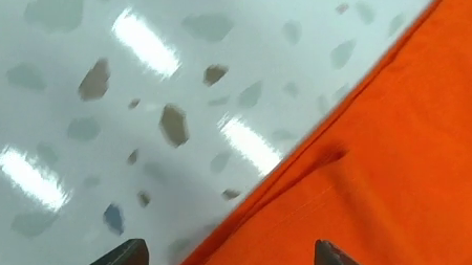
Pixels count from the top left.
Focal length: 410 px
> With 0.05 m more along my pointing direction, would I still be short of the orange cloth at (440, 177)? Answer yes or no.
Yes
